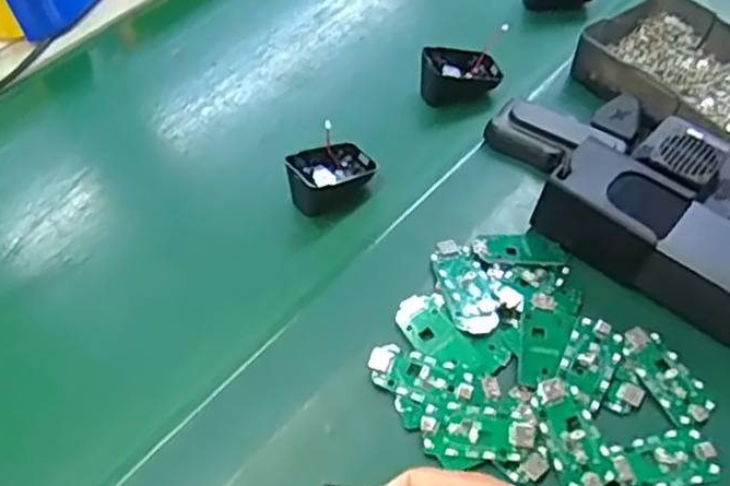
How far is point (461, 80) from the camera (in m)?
0.64
